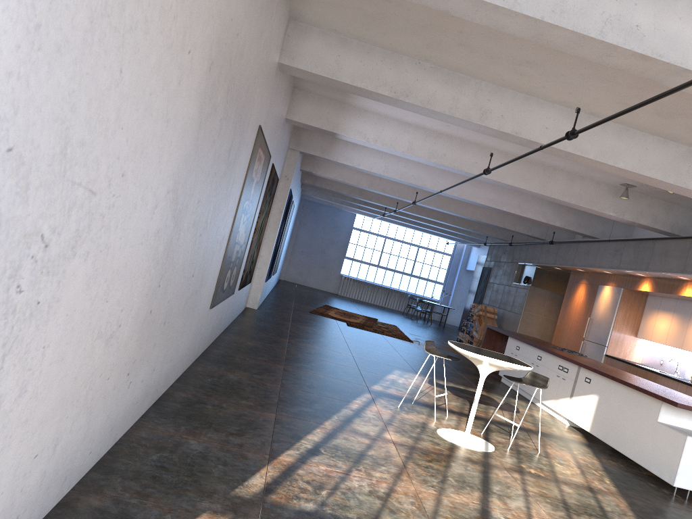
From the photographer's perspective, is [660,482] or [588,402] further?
[588,402]

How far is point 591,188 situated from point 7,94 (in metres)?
10.0

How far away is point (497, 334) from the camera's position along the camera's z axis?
511 inches

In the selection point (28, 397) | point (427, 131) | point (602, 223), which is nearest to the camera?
point (28, 397)

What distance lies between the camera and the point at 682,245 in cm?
990

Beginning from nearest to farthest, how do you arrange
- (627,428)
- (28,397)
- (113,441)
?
(28,397) < (113,441) < (627,428)

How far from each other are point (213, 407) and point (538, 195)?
725 centimetres

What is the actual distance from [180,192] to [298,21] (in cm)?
391

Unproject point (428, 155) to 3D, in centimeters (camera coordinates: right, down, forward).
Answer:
(95, -196, 997)

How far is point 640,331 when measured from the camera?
40.0ft

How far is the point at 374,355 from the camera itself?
10625 millimetres

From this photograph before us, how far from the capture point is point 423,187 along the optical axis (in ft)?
42.6

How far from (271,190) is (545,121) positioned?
17.5ft

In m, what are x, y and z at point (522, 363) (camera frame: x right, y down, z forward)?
(1.56, 0.94, 6.18)

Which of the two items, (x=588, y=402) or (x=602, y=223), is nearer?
(x=588, y=402)

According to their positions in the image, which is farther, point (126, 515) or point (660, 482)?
point (660, 482)

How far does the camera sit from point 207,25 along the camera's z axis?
10.7 ft

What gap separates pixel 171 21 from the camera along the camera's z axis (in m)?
2.63

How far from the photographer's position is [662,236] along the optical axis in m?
12.4

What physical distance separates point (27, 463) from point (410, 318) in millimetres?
20885

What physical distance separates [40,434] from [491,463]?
4.27 meters

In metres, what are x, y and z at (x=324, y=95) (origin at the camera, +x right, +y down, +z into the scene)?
(-0.75, -2.85, 9.62)

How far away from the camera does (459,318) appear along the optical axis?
2617 cm
